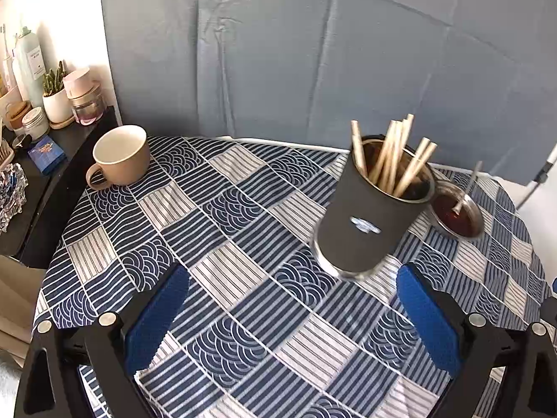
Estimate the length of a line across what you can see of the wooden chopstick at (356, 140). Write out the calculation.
True size ~ 5.7 cm
Endpoints: (353, 119), (361, 174)
Size in pixels = sqrt((361 - 353)**2 + (174 - 119)**2) = 56 px
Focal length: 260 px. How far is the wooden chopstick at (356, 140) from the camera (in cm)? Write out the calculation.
Depth = focal length * true size / size in pixels = 260 * 5.7 / 56 = 26.5 cm
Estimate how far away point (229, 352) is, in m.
0.25
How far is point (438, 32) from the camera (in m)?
0.32
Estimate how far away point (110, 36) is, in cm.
30.7
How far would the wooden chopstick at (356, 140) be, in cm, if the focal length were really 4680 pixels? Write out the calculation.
Depth = focal length * true size / size in pixels = 4680 * 5.7 / 56 = 476.4 cm
